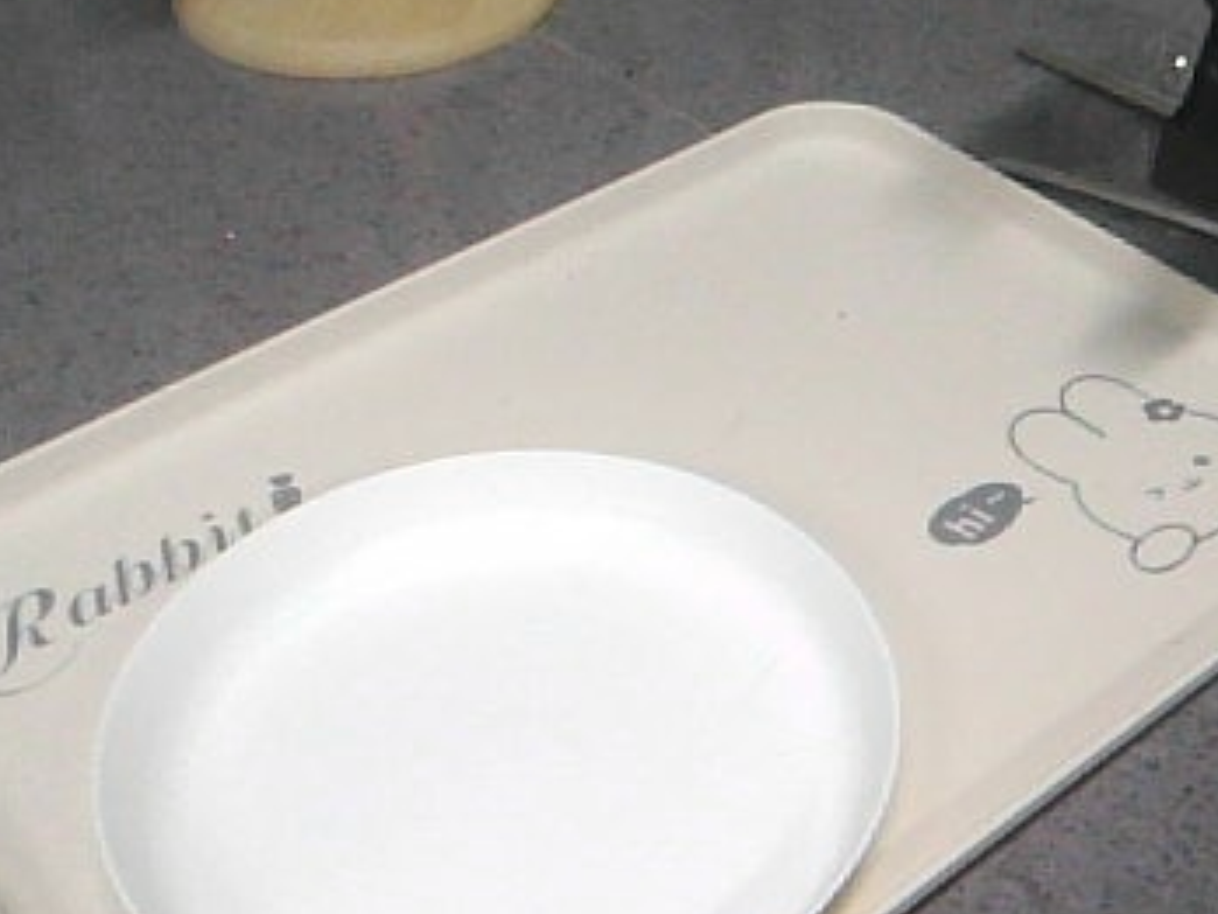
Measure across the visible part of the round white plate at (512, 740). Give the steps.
Real size ≈ 18.0 cm
Edge pixels: (99, 759), (894, 759)
Apparent size = 894 - 99 = 795 px
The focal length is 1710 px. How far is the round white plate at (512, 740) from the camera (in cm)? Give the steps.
Distance from the camera = focal length * real size / apparent size = 1710 * 18.0 / 795 = 38.7 cm
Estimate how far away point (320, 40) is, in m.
0.631
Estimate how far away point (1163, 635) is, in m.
0.433
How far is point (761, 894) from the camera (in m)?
0.377
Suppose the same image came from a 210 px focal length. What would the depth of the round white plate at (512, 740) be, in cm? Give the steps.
Distance from the camera = focal length * real size / apparent size = 210 * 18.0 / 795 = 4.8 cm
